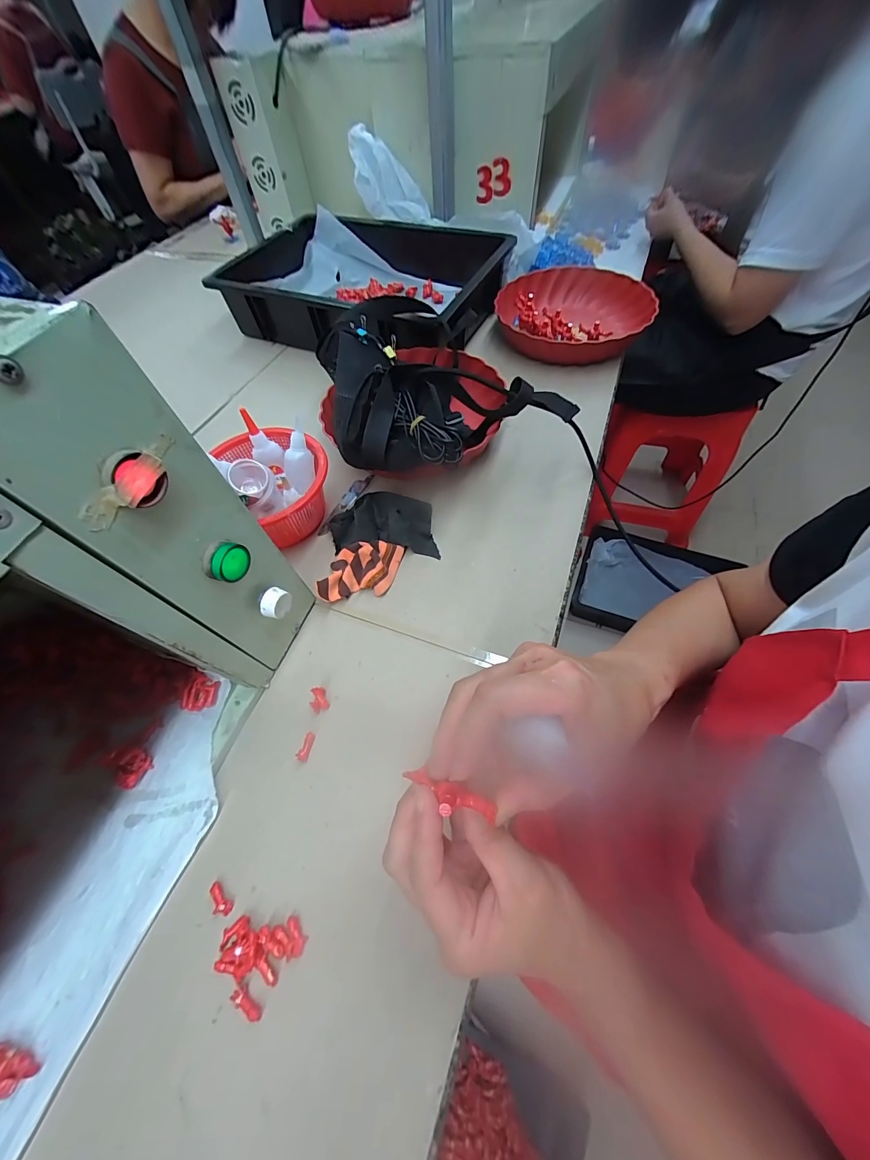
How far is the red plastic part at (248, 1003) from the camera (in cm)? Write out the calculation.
Endpoints: (235, 987), (259, 1020)
Actual size ≈ 2.7 cm
Apparent size = √((259 − 235)² + (1020 − 987)²) = 41 px
Focal length ≈ 380 px
Distance = focal length × actual size ÷ apparent size = 380 × 2.7 ÷ 41 = 25.0 cm
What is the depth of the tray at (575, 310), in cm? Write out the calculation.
Endpoints: (494, 311), (658, 311)
Actual size ≈ 27.1 cm
Apparent size = 658 − 494 = 164 px
Distance = focal length × actual size ÷ apparent size = 380 × 27.1 ÷ 164 = 62.8 cm
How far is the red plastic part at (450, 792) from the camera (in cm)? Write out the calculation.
Endpoints: (403, 776), (496, 816)
Actual size ≈ 5.1 cm
Apparent size = √((496 − 403)² + (816 − 776)²) = 101 px
Distance = focal length × actual size ÷ apparent size = 380 × 5.1 ÷ 101 = 19.2 cm
